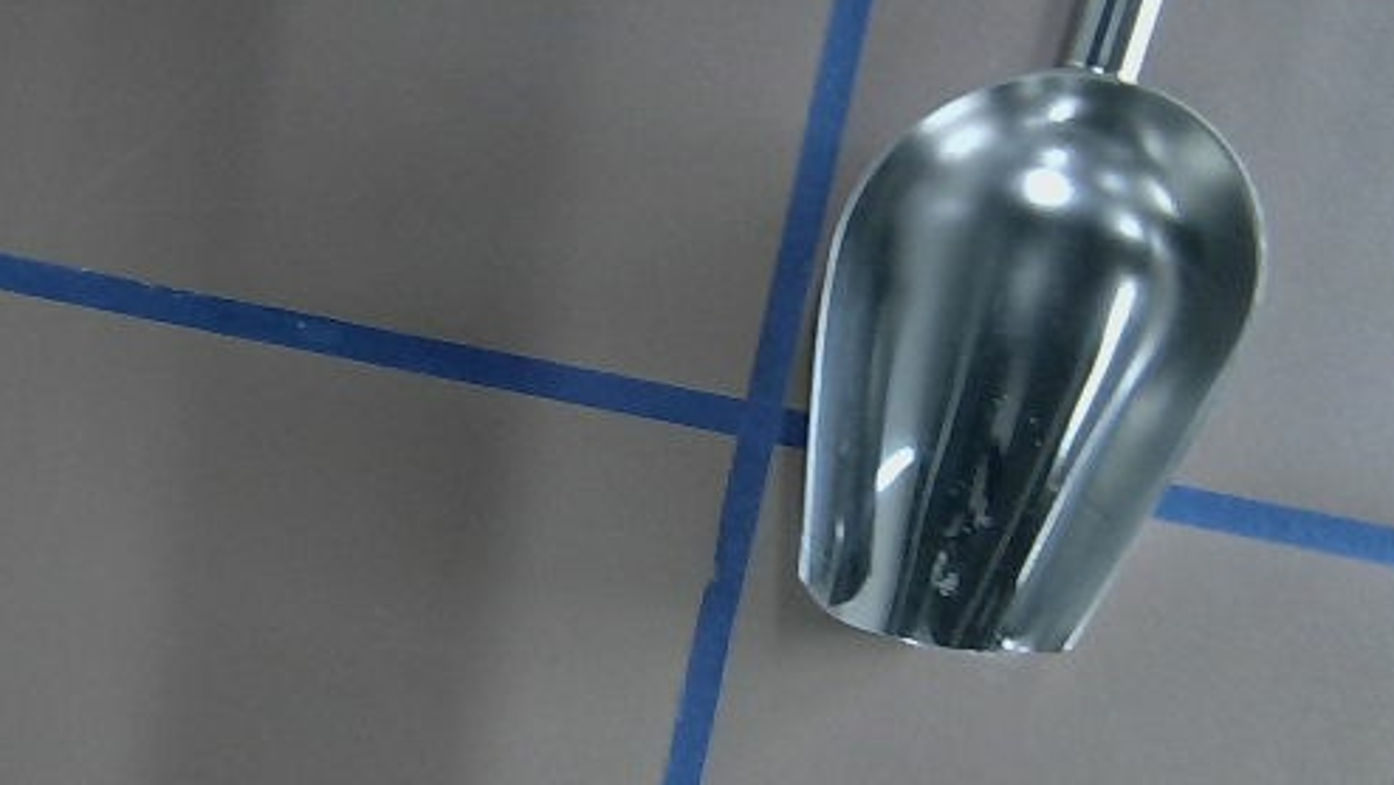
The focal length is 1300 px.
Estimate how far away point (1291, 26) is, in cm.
33.8
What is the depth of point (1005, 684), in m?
0.35
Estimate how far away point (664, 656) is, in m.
0.35
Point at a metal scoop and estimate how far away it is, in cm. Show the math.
Location: (1045, 275)
Endpoints: (928, 118), (1260, 274)
Size in the image = √((1260 − 928)² + (274 − 118)²) = 367 px
Physical size ≈ 8.4 cm
Depth = focal length × physical size / size in the image = 1300 × 8.4 / 367 = 29.8 cm
